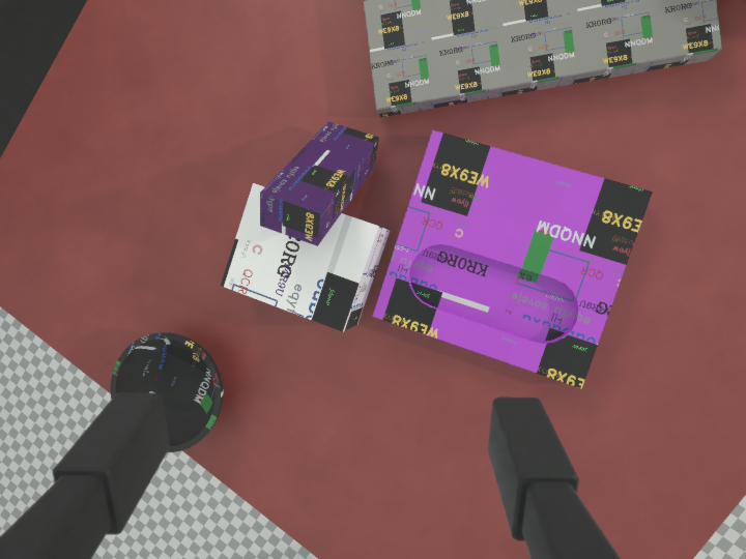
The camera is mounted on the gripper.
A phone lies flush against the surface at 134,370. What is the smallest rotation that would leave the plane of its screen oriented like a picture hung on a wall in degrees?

34 deg

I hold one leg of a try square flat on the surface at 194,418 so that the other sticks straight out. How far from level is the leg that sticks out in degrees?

48 deg

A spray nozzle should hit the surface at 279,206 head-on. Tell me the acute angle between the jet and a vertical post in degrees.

39 deg

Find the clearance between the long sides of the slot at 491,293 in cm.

5.0 cm

